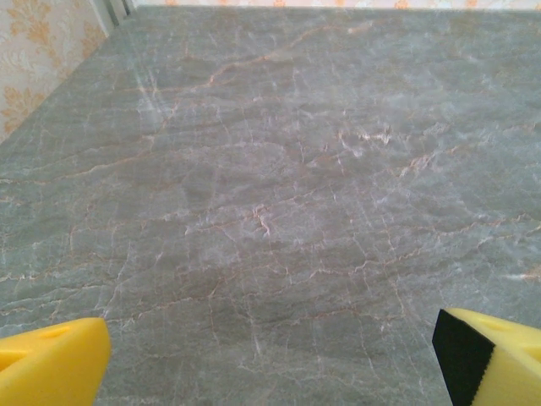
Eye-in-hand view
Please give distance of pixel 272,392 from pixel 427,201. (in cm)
Estimated: 13.8 cm.
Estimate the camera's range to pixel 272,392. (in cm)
Approximately 14.5 cm.
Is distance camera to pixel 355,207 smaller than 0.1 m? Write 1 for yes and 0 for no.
0
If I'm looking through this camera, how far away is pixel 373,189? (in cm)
Looks like 20.9 cm.
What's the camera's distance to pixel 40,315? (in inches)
Around 6.8 in.
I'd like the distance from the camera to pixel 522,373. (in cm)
Roughly 6.3 cm from the viewpoint.
